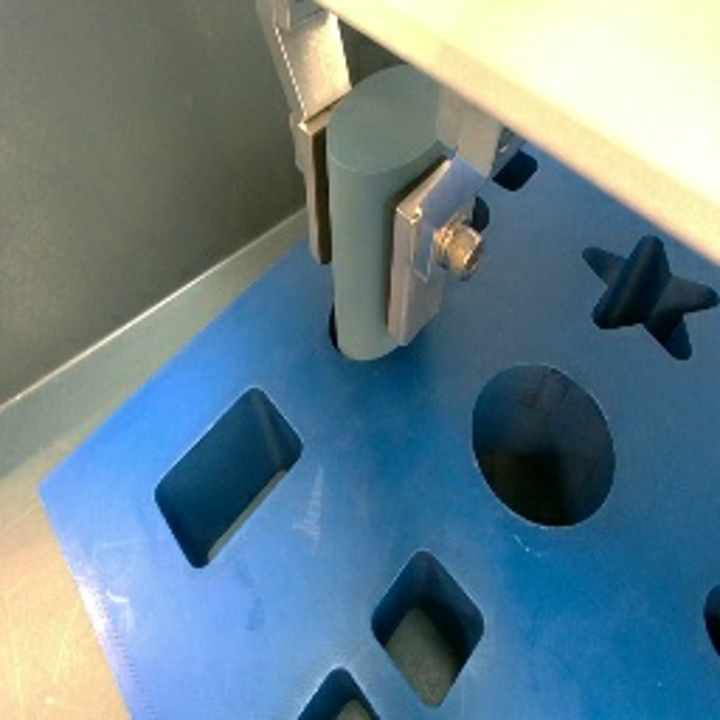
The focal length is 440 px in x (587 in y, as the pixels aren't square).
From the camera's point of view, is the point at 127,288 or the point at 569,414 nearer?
the point at 569,414

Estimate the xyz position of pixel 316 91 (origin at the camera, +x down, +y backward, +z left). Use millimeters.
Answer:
(-57, -124, 10)

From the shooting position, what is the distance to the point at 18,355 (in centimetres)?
21.8

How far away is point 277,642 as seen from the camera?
0.12 m

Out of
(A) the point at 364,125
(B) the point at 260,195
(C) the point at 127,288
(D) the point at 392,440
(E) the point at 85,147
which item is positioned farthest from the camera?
(B) the point at 260,195

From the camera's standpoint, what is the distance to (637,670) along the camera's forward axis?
0.11 metres

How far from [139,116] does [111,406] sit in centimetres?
10.7

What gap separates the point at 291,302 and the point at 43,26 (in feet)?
0.46

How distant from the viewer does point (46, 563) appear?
0.597 feet

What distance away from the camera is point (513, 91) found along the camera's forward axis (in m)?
0.07

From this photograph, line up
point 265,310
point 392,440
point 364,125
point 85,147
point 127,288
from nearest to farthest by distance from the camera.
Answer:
point 364,125 → point 392,440 → point 265,310 → point 85,147 → point 127,288

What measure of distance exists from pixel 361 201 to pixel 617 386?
0.10 m

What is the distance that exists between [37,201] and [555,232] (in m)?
0.23

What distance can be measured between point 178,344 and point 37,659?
0.12 m

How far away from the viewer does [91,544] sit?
13.5 centimetres

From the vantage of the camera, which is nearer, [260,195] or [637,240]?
[637,240]

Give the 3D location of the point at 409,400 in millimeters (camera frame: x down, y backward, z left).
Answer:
(10, -146, -19)

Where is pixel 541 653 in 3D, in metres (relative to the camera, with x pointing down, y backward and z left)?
(0.056, -0.110, -0.048)

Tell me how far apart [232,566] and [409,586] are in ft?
0.17

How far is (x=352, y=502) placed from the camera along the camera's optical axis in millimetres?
133

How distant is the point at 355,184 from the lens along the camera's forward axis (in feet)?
0.36

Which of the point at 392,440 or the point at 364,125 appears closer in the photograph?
the point at 364,125

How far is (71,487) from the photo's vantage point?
14.6cm
